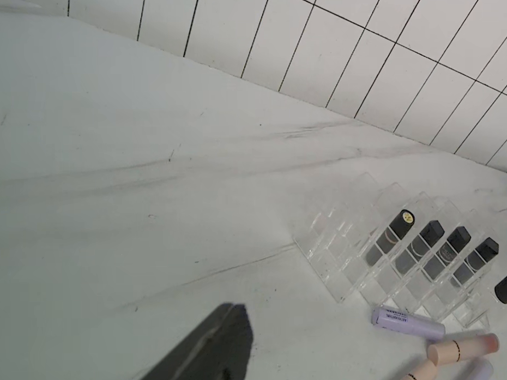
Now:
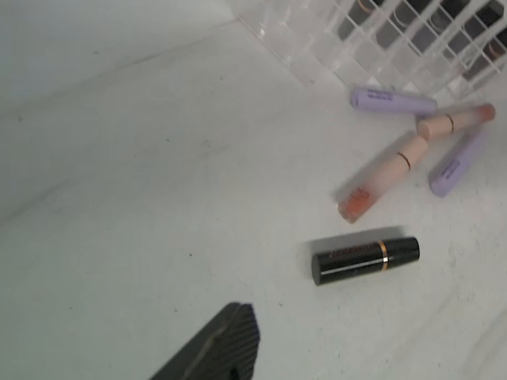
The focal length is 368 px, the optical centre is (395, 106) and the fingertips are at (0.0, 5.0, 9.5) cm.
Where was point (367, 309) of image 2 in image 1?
out of view
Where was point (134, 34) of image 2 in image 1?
[224, 250]
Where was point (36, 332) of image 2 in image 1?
out of view
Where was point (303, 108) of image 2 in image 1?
[332, 322]
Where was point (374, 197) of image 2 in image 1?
out of view
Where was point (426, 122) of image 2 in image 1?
[435, 346]
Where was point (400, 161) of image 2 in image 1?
out of view
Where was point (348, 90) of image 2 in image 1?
[370, 309]
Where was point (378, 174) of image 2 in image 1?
out of view
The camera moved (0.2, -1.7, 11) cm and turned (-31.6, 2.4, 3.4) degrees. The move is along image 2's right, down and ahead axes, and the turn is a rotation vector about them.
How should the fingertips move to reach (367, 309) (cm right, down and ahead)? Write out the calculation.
Same point in image 1: out of view, so can't triangulate
Depth by eye ≈ 26.4 cm
Right of the camera ≈ -2.0 cm
Down from the camera ≈ 13.7 cm
Offset = (right, down, depth) - fingertips = (-2.0, 13.7, 26.4) - (0.0, 5.0, 9.5) = (-2.0, 8.7, 16.9) cm
If I closed now, would that point be between the fingertips? no
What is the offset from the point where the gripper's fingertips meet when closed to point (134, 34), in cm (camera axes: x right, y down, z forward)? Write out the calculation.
Same point in image 1: (224, 250)
Lens distortion: small
With the camera's turn undone = (224, 250) rotated by (31.6, -2.4, -3.4) degrees = (218, 50)
Parallax in x = 218 - 134 = 84 px
Pixels from centre = 218 - 395 = -177 px
Depth = (focal length × move right - pixels from centre × move ahead) / parallax = (368 × 0.2 - (-177) × 11) / 84 = (73.6 - (-1947)) / 84 = 2020.6 / 84 = 24.1 cm
Right of the camera ≈ -17.2 cm
Down from the camera ≈ -4.4 cm
Offset = (right, down, depth) - fingertips = (-17.2, -4.4, 24.1) - (0.0, 5.0, 9.5) = (-17.2, -9.4, 14.6) cm
If I closed now, would that point be between the fingertips? no
